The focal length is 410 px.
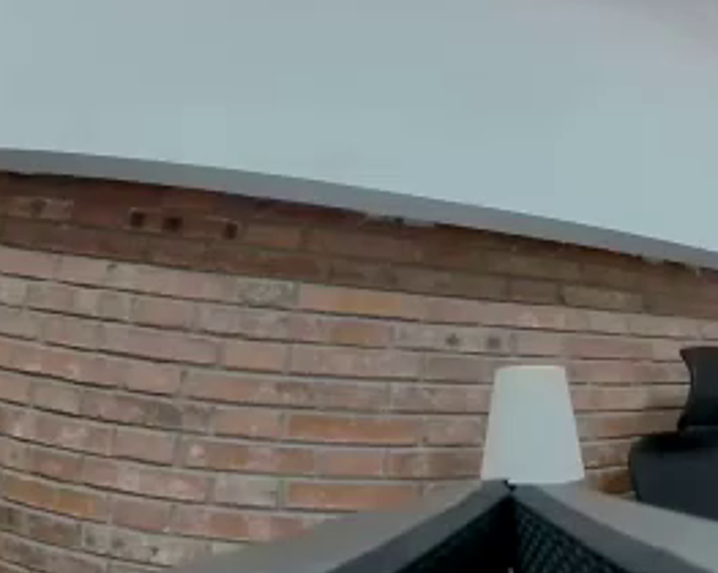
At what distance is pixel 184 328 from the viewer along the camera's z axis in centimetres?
76.9

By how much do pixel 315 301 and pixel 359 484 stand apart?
33.8 centimetres

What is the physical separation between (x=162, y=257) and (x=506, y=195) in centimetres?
66.0

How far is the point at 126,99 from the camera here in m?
0.74

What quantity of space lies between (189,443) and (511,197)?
723mm

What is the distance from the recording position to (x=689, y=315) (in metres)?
0.81

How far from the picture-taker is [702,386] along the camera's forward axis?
22.60 inches

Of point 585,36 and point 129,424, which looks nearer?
point 129,424

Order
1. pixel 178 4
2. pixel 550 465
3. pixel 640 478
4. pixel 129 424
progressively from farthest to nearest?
pixel 178 4
pixel 129 424
pixel 640 478
pixel 550 465

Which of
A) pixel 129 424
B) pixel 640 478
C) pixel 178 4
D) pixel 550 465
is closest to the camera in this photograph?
pixel 550 465

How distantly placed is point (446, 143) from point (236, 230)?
1.429 feet

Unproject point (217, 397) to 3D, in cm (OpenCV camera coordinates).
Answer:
(-25.4, 19.0, 73.6)

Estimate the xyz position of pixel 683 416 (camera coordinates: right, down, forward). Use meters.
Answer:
(0.593, 0.256, 0.591)

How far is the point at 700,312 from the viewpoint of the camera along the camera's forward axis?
2.662ft

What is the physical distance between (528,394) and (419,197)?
15.13 inches

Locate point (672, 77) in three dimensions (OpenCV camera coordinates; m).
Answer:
(0.856, -0.625, 0.869)

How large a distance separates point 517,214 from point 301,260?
0.42 metres

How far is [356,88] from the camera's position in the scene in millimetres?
768

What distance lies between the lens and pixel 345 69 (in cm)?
77.9

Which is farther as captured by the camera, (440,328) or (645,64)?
(645,64)

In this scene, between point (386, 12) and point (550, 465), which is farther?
point (386, 12)

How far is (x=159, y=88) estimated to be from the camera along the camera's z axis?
29.45 inches

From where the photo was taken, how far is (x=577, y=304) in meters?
0.81
